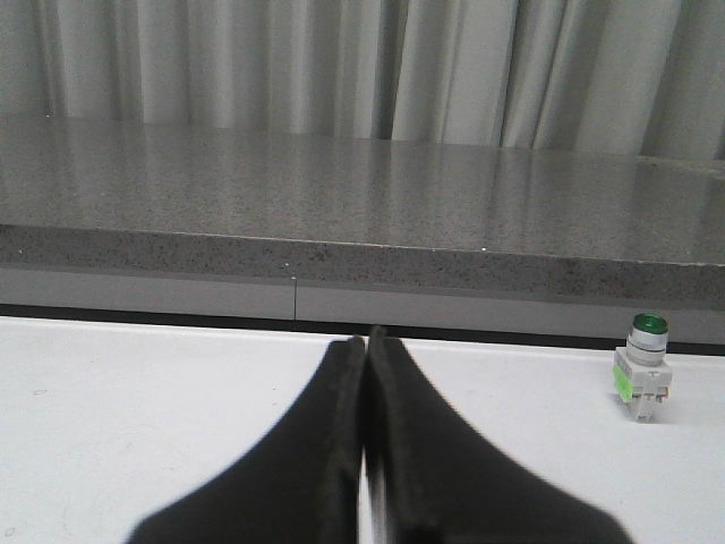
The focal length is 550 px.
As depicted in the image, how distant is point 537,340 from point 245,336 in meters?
0.29

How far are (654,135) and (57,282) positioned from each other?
3.702 ft

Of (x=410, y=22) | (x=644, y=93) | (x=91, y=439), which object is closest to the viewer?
(x=91, y=439)

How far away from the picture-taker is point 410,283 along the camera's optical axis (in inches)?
20.72

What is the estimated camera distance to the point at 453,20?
1049mm

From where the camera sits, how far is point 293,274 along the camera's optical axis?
20.67 inches

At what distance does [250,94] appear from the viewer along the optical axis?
110.1cm

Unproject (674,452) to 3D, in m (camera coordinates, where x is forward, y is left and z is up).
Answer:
(0.410, -0.228, -0.151)

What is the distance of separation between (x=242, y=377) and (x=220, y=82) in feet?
2.48

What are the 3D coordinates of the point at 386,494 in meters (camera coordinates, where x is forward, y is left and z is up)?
(0.075, -0.003, -0.033)

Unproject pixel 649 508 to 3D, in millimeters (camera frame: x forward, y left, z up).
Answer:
(359, -184, -168)

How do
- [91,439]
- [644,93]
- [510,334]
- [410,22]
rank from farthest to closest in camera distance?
[644,93] > [410,22] > [510,334] > [91,439]

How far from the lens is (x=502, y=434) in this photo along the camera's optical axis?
420 millimetres

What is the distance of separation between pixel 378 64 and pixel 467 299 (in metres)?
0.66

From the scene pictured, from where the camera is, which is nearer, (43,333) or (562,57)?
(43,333)

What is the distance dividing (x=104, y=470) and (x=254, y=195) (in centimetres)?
35.5

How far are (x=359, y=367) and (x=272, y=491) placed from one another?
0.146ft

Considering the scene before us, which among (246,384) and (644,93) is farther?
(644,93)

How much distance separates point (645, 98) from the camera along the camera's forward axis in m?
1.10

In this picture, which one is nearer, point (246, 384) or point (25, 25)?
point (246, 384)

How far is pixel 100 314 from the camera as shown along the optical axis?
1.824 ft

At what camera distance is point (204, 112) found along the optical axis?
1115 mm

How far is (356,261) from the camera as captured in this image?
51.9 cm
